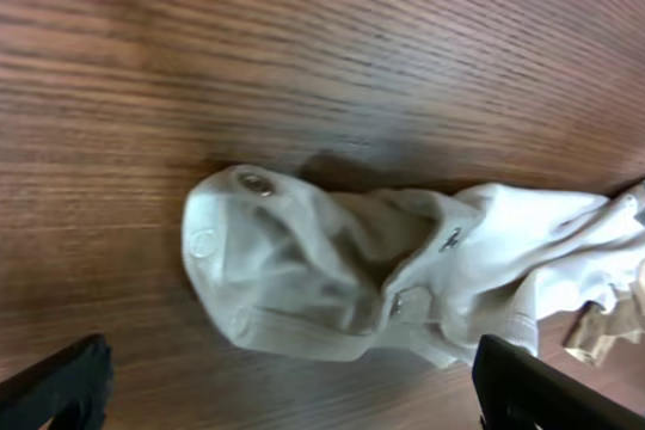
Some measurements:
**Question:** Compute the depth of the white cloth at (336,274) in camera coordinates. Answer in a sentence.
**Answer:** It's 5.1in away.

**Question:** How far does the metal snap at (253,180) sit from the gripper fingertips? Answer in a sentence.
**Answer:** It's 1.8in.

**Question:** Relative to my gripper, is the white cloth at (336,274) on the left or the right? Tell me briefly.
**Answer:** right

